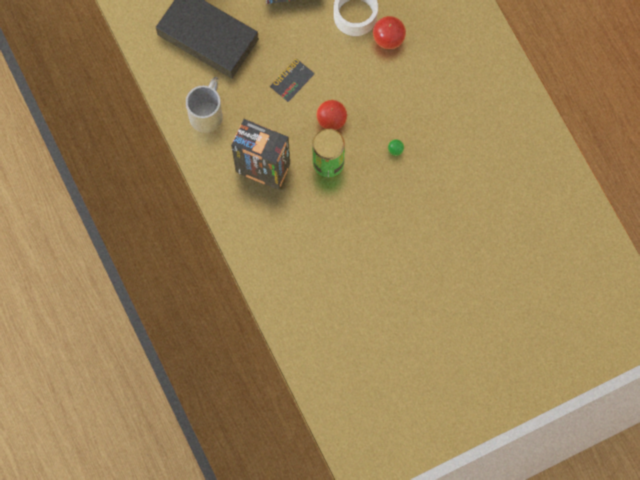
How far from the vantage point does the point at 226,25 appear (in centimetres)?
369.0

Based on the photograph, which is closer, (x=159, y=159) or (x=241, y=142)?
(x=241, y=142)

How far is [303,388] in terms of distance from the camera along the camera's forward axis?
3525mm

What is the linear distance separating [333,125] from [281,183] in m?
0.161

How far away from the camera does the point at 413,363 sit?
3538 mm

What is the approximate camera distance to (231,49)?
367.5 cm

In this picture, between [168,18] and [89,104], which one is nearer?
[168,18]

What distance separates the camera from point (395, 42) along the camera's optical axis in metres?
3.677

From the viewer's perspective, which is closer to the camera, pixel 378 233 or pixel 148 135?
pixel 378 233

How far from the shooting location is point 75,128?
4.424m

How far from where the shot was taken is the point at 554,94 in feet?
14.573

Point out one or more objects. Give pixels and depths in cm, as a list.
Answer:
- card (292, 80): 370.4 cm

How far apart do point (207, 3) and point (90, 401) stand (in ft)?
3.539

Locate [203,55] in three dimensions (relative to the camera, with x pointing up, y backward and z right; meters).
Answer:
(0.385, -3.675, -0.243)

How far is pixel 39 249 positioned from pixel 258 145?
1.048 metres

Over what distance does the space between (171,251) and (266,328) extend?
0.831 m

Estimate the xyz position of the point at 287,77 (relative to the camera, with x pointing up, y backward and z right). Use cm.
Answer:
(34.2, -370.6, -6.8)

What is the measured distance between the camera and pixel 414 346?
354.7cm
